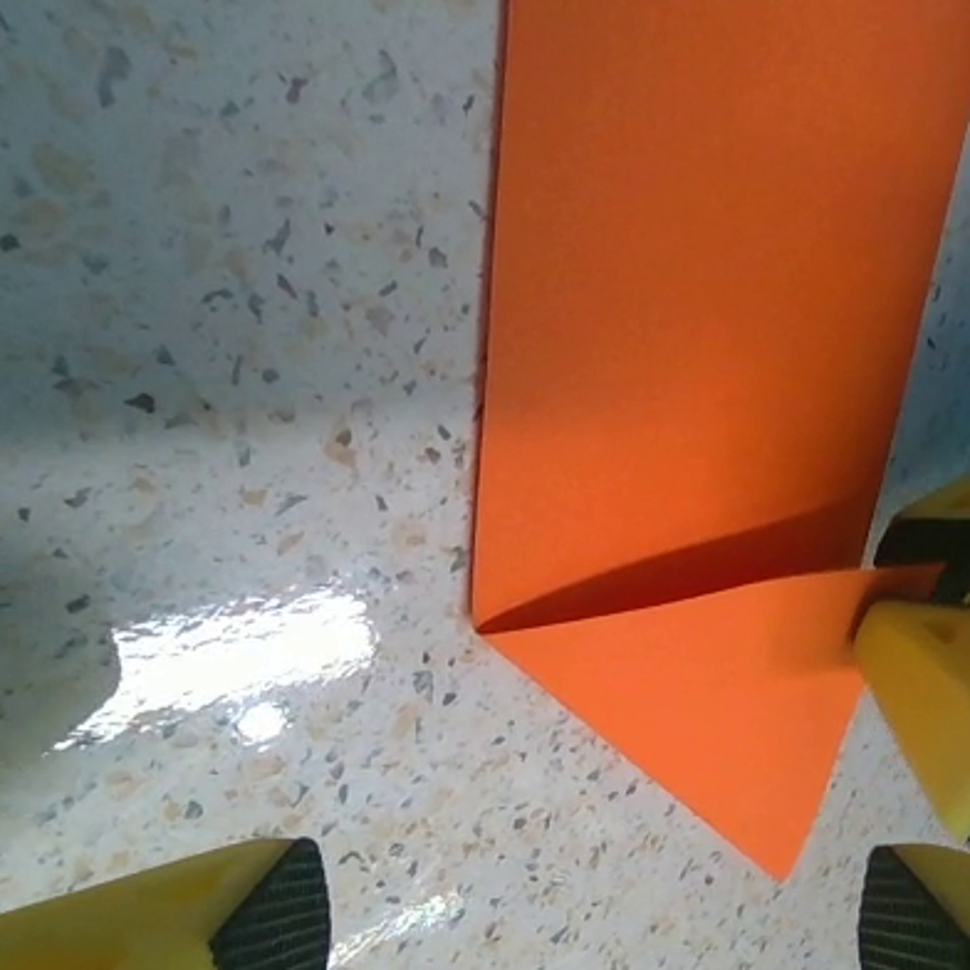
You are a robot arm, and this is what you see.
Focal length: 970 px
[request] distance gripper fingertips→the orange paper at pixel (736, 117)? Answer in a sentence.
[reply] The gap from the gripper tips to the orange paper at pixel (736, 117) is around 4 inches.
